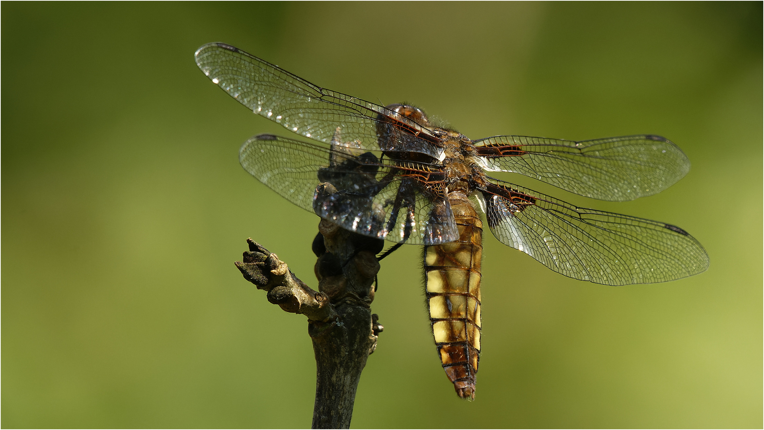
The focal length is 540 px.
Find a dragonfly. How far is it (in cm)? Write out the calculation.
Position in the image: (458, 192)
Opposite edges: (199, 66), (703, 268)
Size in the image = sqrt((703 - 199)**2 + (268 - 66)**2) = 543 px
Physical size ~ 6.6 cm
Depth = focal length * physical size / size in the image = 540 * 6.6 / 543 = 6.6 cm
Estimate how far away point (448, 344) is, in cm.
6.3
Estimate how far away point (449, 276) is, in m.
0.065
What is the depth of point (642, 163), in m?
0.074
